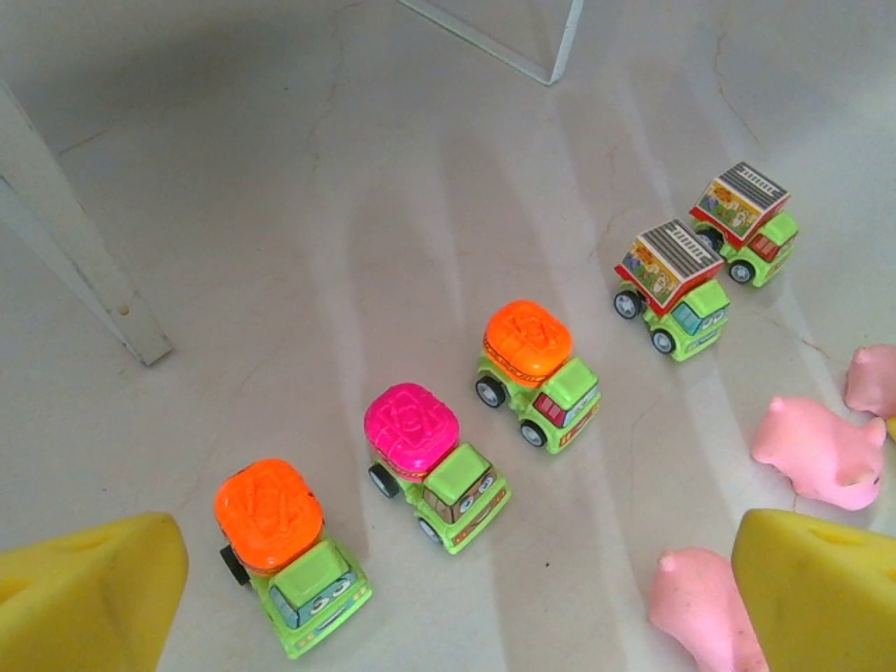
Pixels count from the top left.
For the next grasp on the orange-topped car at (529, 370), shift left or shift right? right
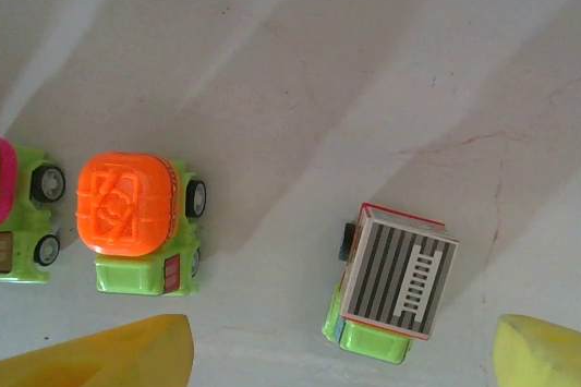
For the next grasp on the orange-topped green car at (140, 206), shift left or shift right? left
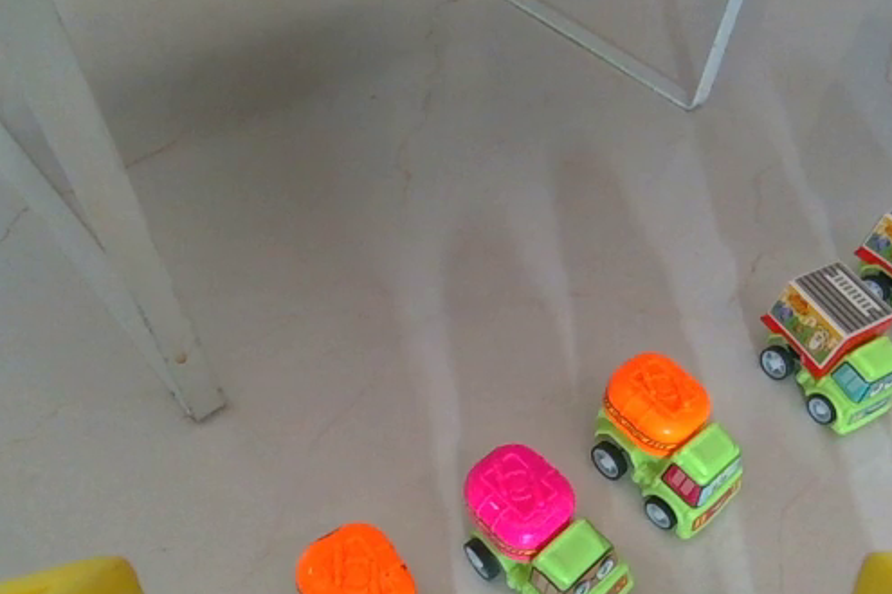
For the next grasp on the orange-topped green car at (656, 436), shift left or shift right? right
